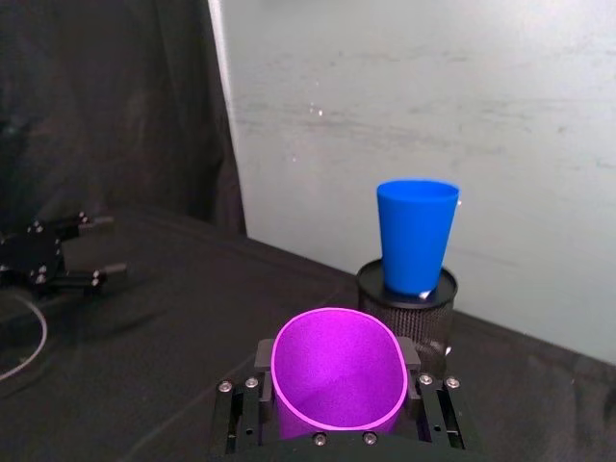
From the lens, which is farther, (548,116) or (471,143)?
(471,143)

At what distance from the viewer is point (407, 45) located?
65.7 centimetres

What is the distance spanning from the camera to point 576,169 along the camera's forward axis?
21.64 inches

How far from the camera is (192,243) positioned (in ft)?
2.14

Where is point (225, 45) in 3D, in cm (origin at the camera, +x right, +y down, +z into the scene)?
(-20.8, -47.6, 96.3)

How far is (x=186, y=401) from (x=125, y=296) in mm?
223

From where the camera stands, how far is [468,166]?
654mm

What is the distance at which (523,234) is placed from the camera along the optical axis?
629 millimetres

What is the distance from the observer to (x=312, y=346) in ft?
0.55

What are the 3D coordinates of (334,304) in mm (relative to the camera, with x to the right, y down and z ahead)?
(34, 90, 469)

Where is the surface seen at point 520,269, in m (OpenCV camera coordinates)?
(0.368, 0.064, 0.651)

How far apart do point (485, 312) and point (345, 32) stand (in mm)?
604

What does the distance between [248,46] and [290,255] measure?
588mm

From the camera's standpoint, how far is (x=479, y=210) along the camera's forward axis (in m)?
0.66

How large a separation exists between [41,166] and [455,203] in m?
0.80

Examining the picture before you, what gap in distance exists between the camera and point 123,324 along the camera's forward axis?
1.447 ft

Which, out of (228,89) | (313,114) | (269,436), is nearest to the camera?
(269,436)

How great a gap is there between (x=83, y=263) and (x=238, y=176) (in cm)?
56.1

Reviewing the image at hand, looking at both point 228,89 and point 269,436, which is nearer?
point 269,436

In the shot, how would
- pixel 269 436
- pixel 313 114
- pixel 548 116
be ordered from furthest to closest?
pixel 313 114
pixel 548 116
pixel 269 436

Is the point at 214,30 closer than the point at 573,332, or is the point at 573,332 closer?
the point at 573,332

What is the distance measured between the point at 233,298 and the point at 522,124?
502mm

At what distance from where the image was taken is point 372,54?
70.7 centimetres
